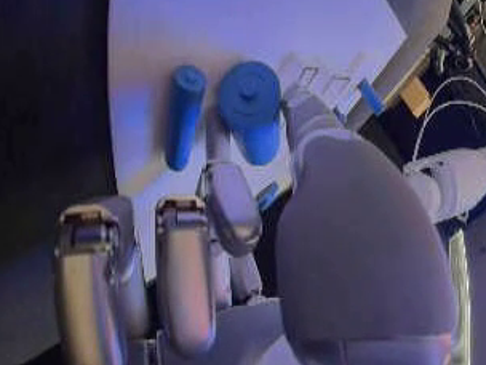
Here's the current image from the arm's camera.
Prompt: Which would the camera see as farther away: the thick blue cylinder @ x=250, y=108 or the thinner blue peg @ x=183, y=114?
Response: thick blue cylinder

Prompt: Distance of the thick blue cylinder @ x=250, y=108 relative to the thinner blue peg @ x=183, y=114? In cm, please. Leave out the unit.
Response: 4.2

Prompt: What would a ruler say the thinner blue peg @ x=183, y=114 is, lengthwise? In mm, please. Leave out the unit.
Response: 47

